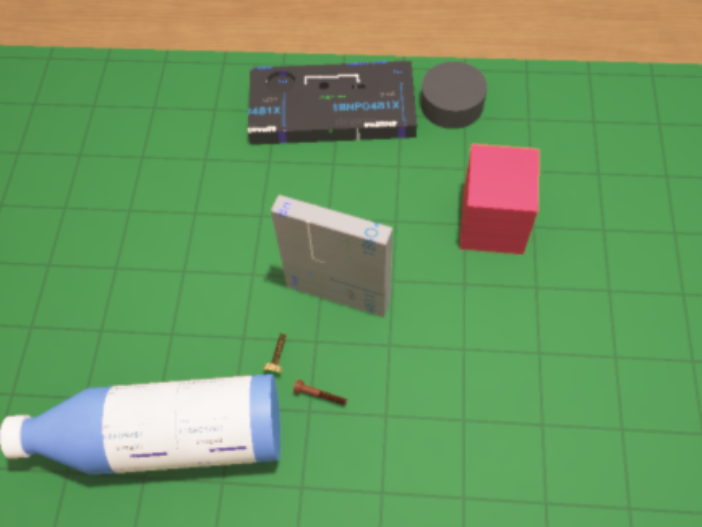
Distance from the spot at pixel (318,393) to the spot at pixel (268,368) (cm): 4.4
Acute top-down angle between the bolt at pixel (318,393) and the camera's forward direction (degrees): 68
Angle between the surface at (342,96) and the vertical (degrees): 89
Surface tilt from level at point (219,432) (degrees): 33
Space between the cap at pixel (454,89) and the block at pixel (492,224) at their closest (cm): 7.1
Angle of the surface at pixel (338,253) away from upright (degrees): 0
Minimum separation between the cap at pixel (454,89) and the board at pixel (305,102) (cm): 0.6
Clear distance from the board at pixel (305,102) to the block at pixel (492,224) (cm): 7.3
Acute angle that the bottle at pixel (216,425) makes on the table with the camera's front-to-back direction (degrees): 89
